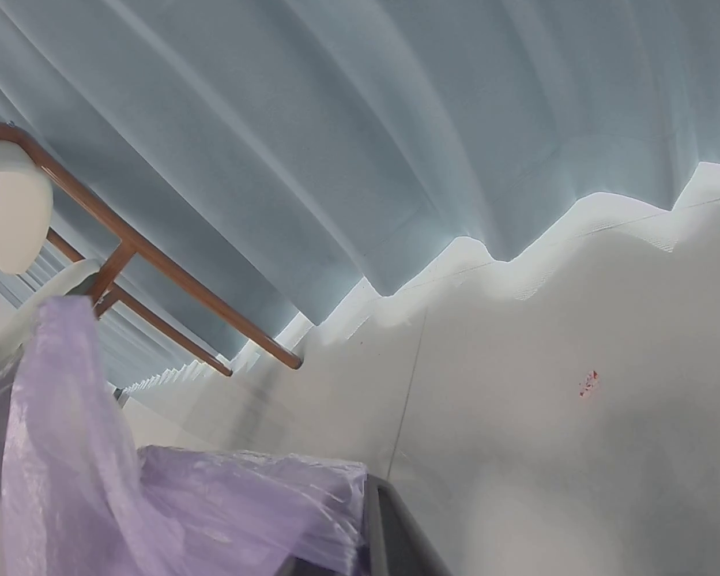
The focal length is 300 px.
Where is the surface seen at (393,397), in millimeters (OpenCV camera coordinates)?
(44, 143, 375)

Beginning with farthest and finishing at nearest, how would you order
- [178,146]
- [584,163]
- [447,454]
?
[178,146]
[584,163]
[447,454]

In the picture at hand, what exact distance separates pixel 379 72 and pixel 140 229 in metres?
0.546

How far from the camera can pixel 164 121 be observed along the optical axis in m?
0.399

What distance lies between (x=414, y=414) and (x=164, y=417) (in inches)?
45.29

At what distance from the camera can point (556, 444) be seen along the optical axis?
8.16 inches

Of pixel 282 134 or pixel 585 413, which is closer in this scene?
pixel 585 413

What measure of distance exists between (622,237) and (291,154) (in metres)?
0.437

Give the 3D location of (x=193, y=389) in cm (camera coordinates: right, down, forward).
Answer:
(-62.1, 35.7, 97.6)

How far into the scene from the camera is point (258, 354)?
79.1 cm

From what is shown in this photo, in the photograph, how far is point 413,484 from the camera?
10.40 inches

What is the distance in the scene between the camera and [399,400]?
36.4cm

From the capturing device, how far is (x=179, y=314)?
28.59 inches

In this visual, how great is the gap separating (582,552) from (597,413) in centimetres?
11.8

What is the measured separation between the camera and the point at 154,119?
39.0cm

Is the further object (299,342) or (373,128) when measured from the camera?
(299,342)

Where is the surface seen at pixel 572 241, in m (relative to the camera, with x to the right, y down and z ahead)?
(0.295, -0.074, 0.367)

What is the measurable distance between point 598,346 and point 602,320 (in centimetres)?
3.4

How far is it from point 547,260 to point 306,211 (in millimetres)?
393

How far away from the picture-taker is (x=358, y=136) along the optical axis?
1.267ft

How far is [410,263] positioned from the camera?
47.4 centimetres

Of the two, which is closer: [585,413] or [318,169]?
[585,413]

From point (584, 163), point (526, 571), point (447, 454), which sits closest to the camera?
point (526, 571)
